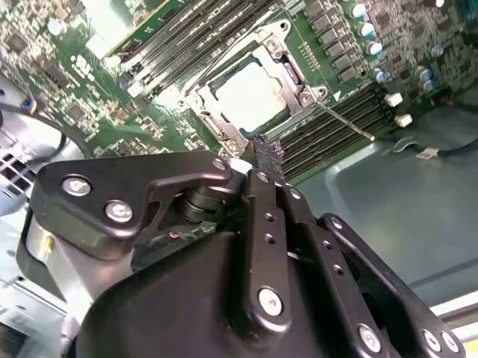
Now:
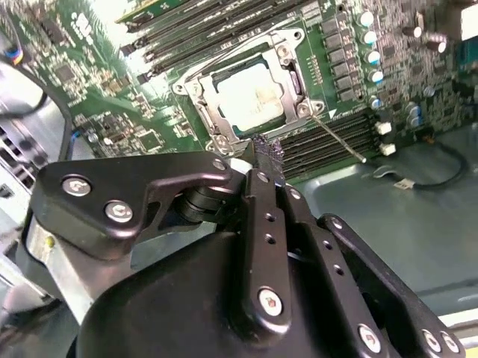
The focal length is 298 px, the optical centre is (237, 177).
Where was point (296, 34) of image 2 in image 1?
[282, 26]
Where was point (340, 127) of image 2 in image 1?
[349, 108]
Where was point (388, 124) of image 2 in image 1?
[398, 94]
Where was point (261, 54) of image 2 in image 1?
[251, 54]
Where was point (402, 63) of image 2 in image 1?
[401, 28]
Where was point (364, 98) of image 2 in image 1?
[367, 74]
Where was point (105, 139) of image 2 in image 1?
hidden
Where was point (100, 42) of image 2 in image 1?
[100, 77]
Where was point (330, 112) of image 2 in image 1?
[335, 95]
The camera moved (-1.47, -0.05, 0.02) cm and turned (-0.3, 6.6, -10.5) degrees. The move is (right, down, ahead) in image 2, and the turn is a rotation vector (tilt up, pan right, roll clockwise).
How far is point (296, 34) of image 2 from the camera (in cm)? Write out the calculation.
Match in image 1: (282, 26)
Lens distortion: small
Corrected for the turn = (282, 26) rotated by (0.3, -6.6, 10.5) degrees = (274, 34)
Parallax in x = 274 - 296 = -22 px
Pixels from centre = 274 - 237 = 37 px
Depth = (focal length * move right - pixels from centre * move ahead) / parallax = (298 * (-1.47) - 37 * 0.02) / (-22) = (-438.06 - 0.74) / (-22) = -438.8 / (-22) = 19.9 cm
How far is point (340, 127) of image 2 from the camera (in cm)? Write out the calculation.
Match in image 1: (349, 108)
Lens distortion: small
Corrected for the turn = (349, 108) rotated by (0.3, -6.6, 10.5) degrees = (322, 127)
Parallax in x = 322 - 340 = -18 px
Pixels from centre = 322 - 237 = 85 px
Depth = (focal length * move right - pixels from centre * move ahead) / parallax = (298 * (-1.47) - 85 * 0.02) / (-18) = (-438.06 - 1.7) / (-18) = -439.76 / (-18) = 24.4 cm
